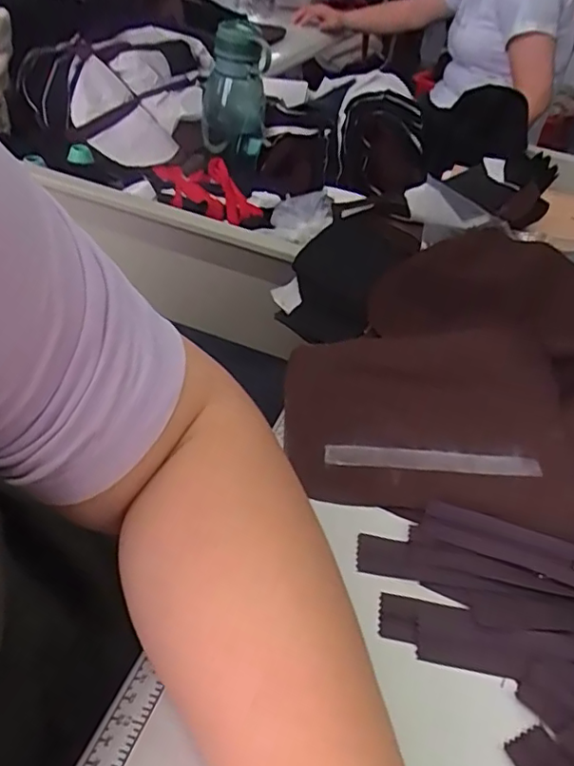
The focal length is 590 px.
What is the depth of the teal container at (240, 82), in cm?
83.6
